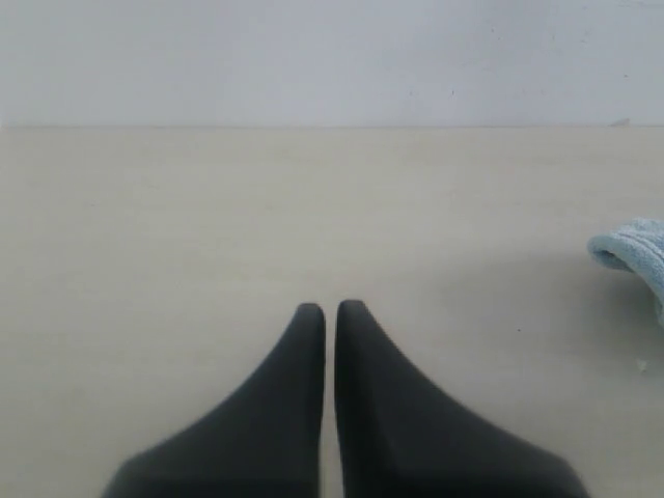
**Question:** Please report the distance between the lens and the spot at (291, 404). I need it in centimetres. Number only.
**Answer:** 7.2

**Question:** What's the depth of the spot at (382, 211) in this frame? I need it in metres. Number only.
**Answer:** 0.499

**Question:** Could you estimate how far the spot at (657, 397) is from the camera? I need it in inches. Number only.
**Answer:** 12.3

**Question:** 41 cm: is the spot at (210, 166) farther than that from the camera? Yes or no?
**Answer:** yes

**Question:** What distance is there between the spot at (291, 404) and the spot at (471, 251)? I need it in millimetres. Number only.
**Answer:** 390

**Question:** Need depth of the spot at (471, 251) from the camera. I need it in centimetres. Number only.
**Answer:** 44.1

